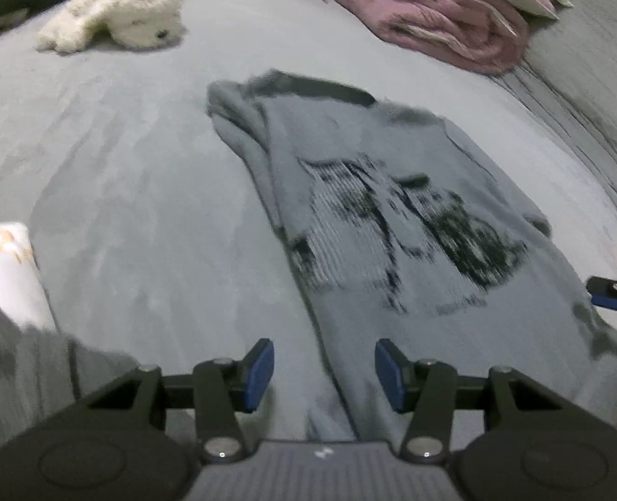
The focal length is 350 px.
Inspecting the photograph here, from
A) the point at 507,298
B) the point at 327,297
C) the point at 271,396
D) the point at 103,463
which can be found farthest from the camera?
the point at 507,298

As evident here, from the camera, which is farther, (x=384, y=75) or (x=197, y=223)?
(x=384, y=75)

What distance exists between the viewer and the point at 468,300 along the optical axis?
25.2 centimetres

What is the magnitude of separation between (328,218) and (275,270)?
2.60 inches

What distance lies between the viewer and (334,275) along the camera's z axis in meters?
0.232

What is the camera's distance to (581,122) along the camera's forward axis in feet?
2.103

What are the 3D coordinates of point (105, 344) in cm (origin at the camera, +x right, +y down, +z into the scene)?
(-11.2, 5.0, 16.0)

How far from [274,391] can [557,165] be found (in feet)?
2.277

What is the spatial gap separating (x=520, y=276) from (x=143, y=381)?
1.072 feet

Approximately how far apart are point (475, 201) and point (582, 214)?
0.307 meters

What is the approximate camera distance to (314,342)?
0.648ft

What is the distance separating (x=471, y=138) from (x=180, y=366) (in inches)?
19.86

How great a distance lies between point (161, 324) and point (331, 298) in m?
0.106

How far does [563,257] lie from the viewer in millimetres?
329

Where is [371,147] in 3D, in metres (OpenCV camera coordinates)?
(0.067, -0.112, 0.359)

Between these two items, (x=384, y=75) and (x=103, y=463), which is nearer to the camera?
(x=103, y=463)

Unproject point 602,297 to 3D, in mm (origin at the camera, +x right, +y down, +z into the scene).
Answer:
(276, 41, 235)

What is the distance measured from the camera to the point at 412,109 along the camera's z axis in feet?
1.412

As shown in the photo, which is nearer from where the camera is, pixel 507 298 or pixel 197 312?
pixel 197 312

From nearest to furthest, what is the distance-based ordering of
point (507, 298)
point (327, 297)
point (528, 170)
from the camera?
1. point (327, 297)
2. point (507, 298)
3. point (528, 170)

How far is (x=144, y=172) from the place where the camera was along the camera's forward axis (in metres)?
0.251

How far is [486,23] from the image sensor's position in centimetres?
73.6

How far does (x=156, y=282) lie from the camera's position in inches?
7.66
